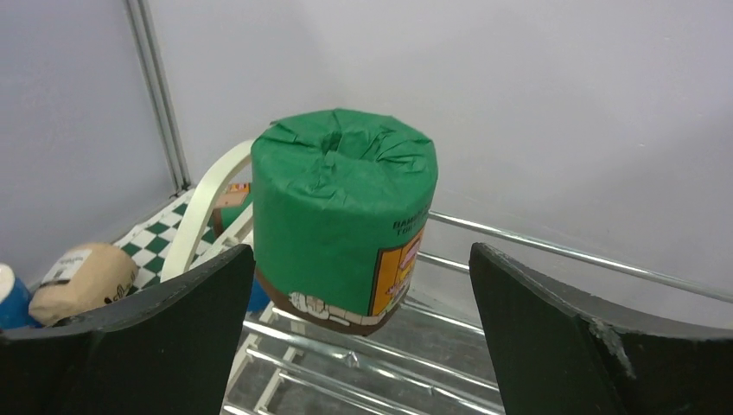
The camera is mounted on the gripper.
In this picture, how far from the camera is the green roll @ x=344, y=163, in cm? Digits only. 20.7
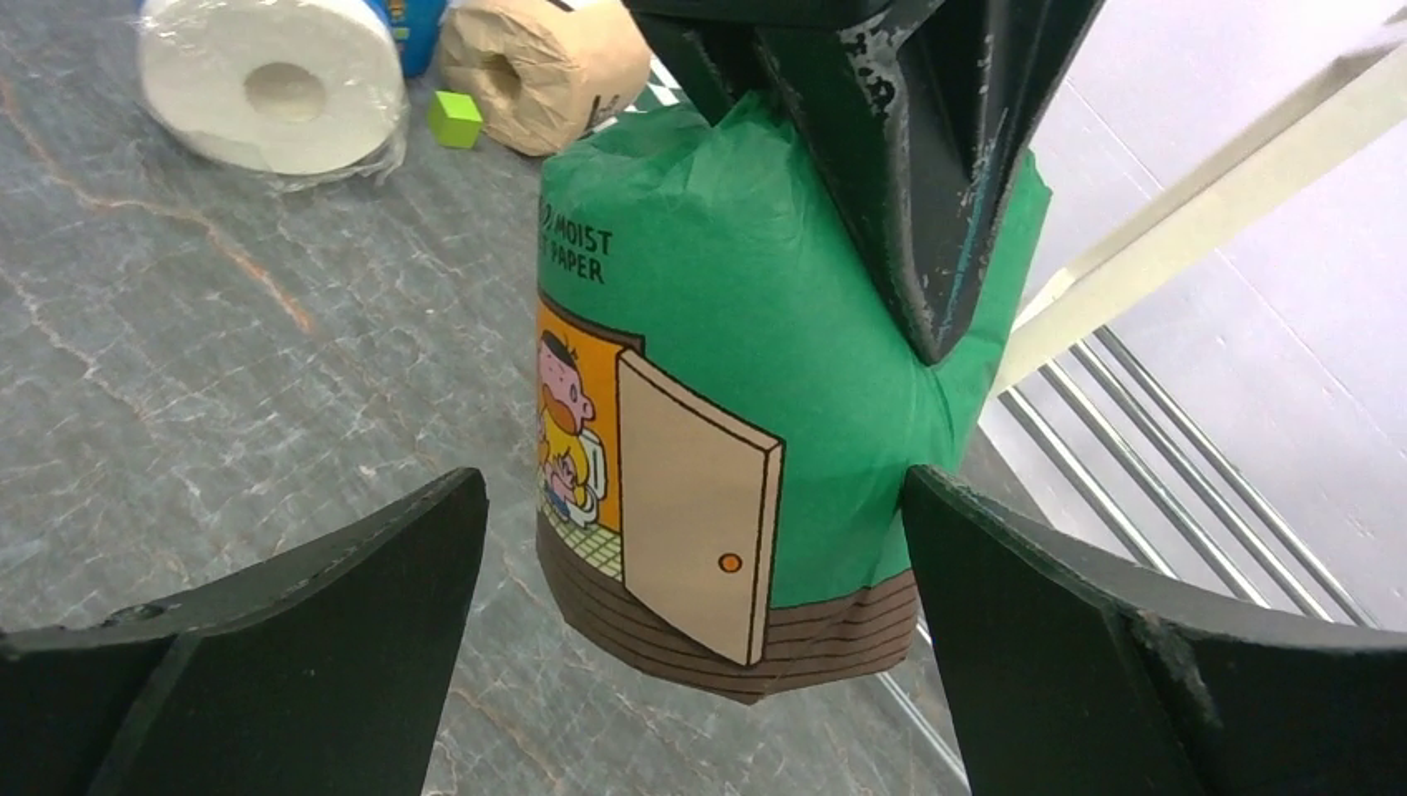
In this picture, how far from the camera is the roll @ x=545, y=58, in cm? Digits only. 45.4
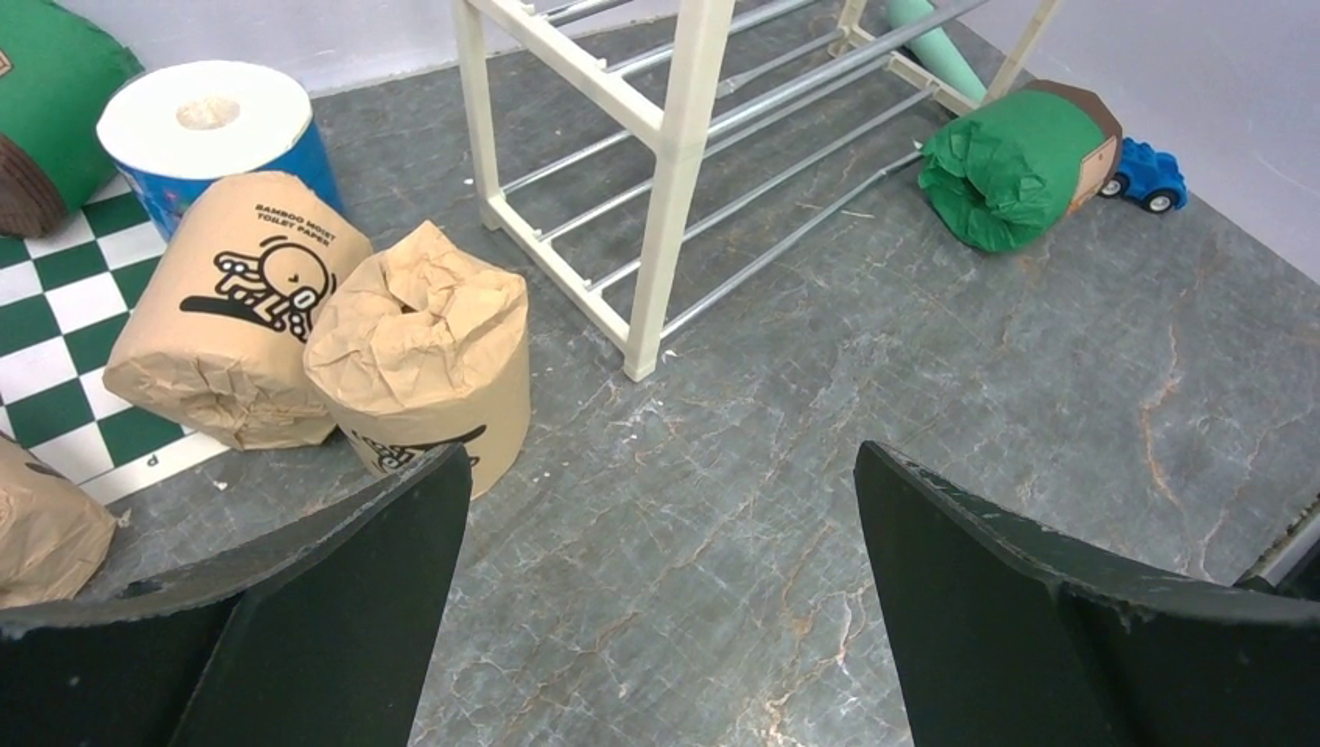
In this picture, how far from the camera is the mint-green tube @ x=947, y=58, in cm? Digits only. 68.6
